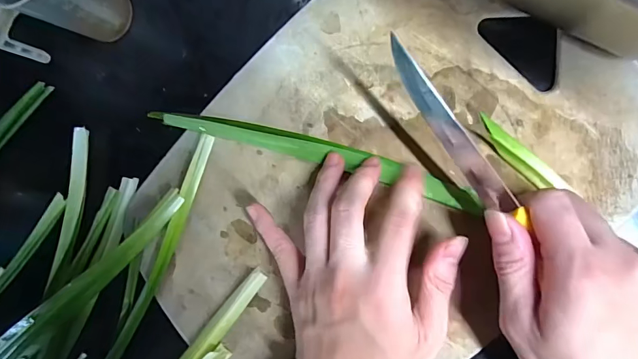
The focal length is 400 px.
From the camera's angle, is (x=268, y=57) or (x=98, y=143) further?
(x=98, y=143)

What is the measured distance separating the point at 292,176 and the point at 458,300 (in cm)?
13.6

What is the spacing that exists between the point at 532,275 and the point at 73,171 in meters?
0.312

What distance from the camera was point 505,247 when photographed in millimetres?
211

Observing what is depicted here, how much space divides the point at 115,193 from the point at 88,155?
0.142 ft

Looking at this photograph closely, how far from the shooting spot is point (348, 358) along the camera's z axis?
22.2 cm

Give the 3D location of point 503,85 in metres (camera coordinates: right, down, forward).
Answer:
(0.117, -0.060, 0.255)

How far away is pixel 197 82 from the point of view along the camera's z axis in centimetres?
29.6

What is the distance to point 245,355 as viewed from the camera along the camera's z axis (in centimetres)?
28.6

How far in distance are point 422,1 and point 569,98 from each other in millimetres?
110

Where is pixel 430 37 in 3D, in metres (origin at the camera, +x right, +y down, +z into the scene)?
(0.073, -0.093, 0.261)

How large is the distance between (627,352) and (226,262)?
0.231 metres

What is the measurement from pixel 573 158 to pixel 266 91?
20.1 centimetres

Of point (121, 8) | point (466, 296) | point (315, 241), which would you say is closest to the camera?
point (315, 241)

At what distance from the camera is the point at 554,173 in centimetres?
24.7

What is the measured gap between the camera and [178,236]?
29.2cm

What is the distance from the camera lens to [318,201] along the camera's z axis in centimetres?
24.3

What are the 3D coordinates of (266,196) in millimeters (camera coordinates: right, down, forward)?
(-37, 12, 282)

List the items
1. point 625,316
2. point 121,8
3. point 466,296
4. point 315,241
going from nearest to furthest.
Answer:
point 625,316
point 315,241
point 466,296
point 121,8

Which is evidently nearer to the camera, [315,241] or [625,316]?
[625,316]

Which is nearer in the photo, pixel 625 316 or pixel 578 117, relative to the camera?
pixel 625 316

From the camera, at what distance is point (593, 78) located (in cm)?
24.4

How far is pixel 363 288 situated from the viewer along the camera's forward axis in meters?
0.222
